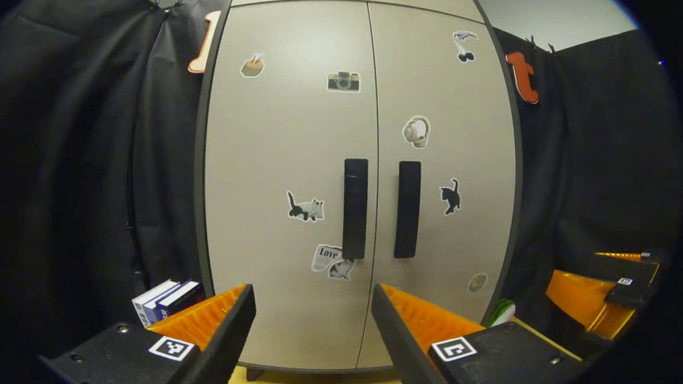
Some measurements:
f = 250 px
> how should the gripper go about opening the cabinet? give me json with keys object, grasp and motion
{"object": "cabinet door", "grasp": "close the fingers around one of the vertical handles near its middle", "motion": "pull gently outward and follow the door's arc as it swings"}
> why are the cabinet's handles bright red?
they aren't red, the handles are black.
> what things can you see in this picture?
a closed two-door cabinet with stickers on it, black curtains, a few books, some red-orange letters and orange-and-black gripper fingers with printed markers.
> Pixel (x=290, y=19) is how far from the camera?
298 mm
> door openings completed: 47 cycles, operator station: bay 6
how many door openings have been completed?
47 cycles
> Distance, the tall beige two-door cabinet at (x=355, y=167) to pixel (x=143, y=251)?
739 mm
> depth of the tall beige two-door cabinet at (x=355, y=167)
319 mm
